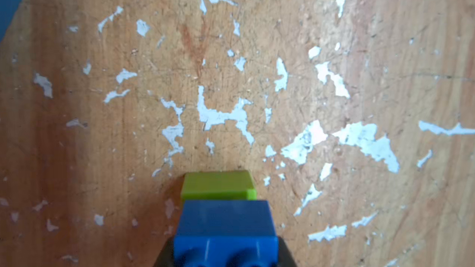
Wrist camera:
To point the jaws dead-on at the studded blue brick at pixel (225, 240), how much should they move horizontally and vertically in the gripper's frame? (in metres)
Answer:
0.000 m to the left / 0.014 m up
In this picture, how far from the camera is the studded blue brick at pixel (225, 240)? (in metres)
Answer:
about 0.083 m
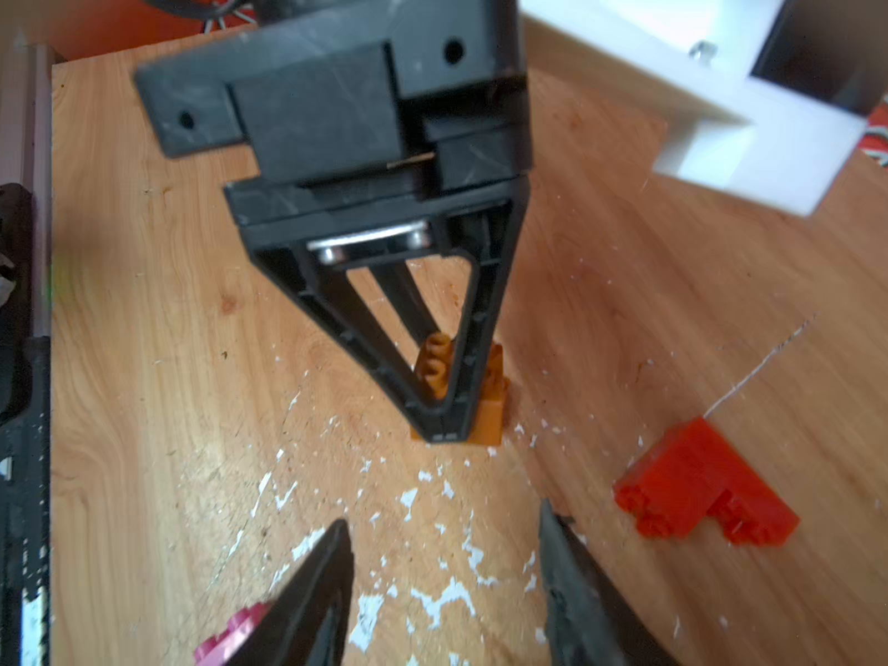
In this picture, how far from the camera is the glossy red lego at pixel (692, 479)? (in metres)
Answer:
about 0.202 m
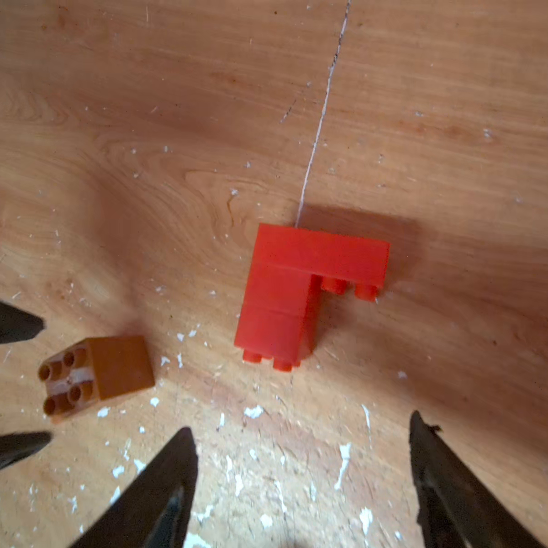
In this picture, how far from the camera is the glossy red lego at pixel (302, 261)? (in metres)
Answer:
about 0.144 m
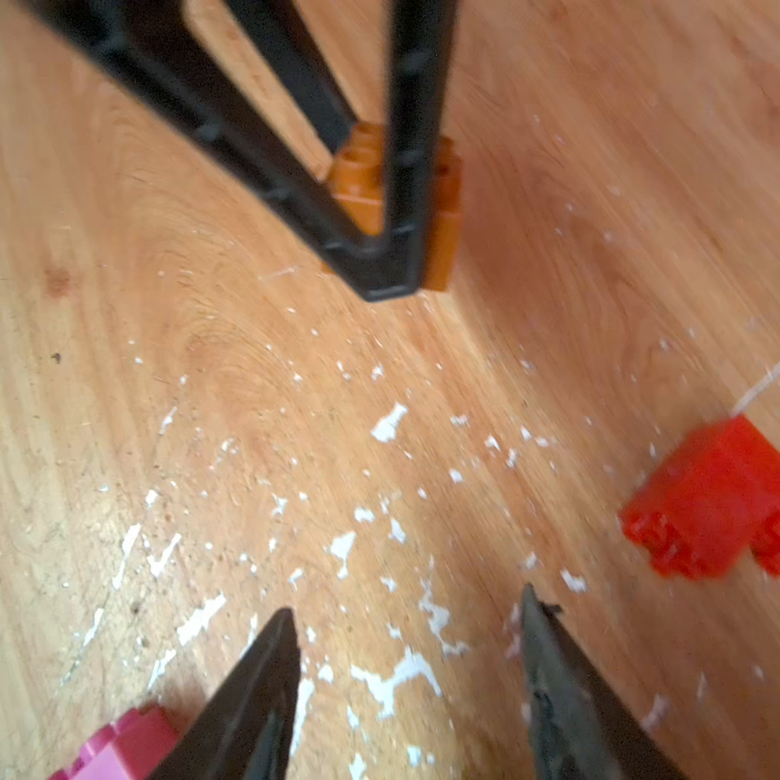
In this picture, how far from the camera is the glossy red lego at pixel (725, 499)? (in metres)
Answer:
about 0.173 m
